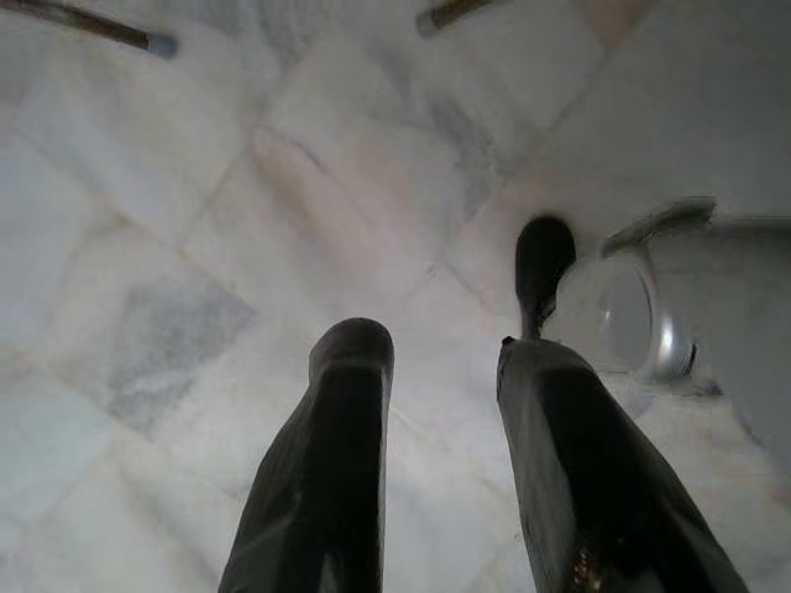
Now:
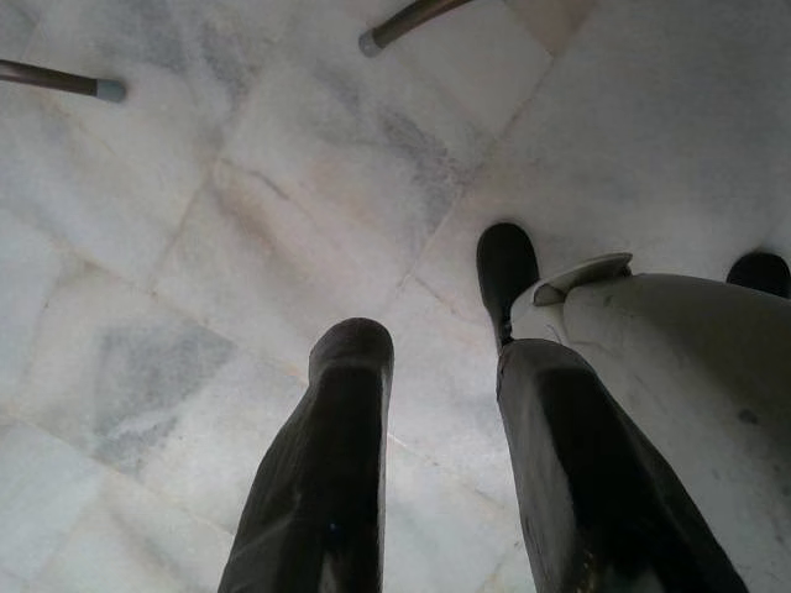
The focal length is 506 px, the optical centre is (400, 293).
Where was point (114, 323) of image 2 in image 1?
[140, 279]
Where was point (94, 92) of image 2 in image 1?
[144, 44]
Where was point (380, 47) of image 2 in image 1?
[437, 28]
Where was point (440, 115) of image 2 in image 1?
[489, 104]
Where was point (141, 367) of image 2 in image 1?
[163, 326]
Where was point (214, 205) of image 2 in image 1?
[252, 172]
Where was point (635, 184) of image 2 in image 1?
[676, 192]
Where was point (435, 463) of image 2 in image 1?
[446, 450]
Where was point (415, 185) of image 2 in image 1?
[456, 172]
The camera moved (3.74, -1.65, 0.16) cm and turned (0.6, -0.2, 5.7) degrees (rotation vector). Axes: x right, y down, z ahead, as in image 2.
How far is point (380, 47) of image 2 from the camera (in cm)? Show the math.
Match in image 1: (437, 28)
Lens distortion: small
With the camera's turn undone = (437, 28) rotated by (-0.6, 0.2, -5.7) degrees = (412, 32)
Parallax in x = 412 - 380 = 32 px
Pixels from centre = 412 - 400 = 12 px
Depth = (focal length * move right - pixels from centre * move ahead) / parallax = (506 * 3.74 - 12 * 0.16) / 32 = (1892.44 - 1.92) / 32 = 1890.52 / 32 = 59.1 cm
